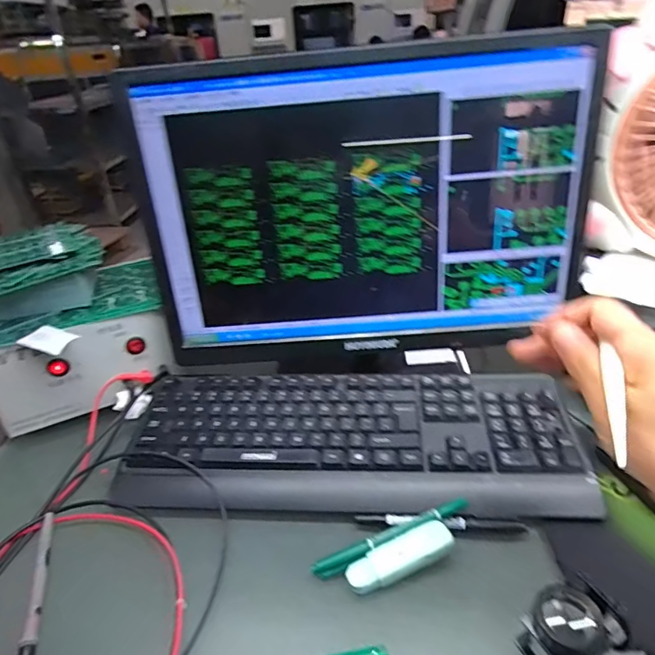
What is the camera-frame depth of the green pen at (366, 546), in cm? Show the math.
Opposite edges: (312, 575), (467, 503)
Actual span parallel to the image plane: about 14.2 cm
Span in the image = sqrt((467 - 312)^2 + (575 - 503)^2) = 171 px
Focal length: about 470 px
Depth = focal length * actual span / span in the image = 470 * 14.2 / 171 = 39.0 cm
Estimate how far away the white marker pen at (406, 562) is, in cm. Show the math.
Opposite edges: (349, 584), (450, 532)
Actual span parallel to the image plane: about 9.1 cm
Span in the image = sqrt((450 - 349)^2 + (584 - 532)^2) = 114 px
Depth = focal length * actual span / span in the image = 470 * 9.1 / 114 = 37.5 cm
